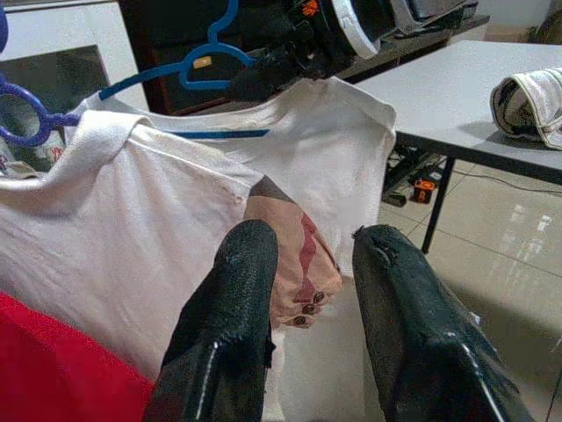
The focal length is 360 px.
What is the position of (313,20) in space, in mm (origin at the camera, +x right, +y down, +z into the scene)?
(20, -129, 240)

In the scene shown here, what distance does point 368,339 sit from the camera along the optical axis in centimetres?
8.2

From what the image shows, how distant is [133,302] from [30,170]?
13.6 cm

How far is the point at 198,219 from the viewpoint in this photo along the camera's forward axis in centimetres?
29.7

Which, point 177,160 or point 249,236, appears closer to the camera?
point 249,236

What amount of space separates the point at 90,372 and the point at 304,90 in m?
0.281

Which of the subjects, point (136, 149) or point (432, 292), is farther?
point (136, 149)

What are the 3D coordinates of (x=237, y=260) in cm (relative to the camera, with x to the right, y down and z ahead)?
(-1.0, 1.1, 7.7)

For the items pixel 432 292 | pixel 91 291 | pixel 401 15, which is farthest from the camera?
pixel 91 291

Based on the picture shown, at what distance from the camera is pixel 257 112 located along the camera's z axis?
339mm

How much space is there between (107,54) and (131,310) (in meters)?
0.559

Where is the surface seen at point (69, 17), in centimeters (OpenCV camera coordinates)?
(-36.5, -33.2, 60.8)

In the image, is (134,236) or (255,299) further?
(134,236)

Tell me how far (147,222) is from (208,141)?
0.100m

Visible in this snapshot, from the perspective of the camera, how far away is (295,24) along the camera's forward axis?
0.245 m

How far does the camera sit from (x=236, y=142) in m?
0.349

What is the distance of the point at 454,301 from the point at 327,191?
0.989ft

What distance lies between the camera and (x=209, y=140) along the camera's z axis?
0.344m

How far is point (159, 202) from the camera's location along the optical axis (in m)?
0.285

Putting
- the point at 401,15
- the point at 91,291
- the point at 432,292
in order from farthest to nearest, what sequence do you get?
the point at 91,291, the point at 401,15, the point at 432,292

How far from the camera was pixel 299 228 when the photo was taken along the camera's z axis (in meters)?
0.296

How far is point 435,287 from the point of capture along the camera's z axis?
0.068m

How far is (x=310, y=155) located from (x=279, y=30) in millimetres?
133
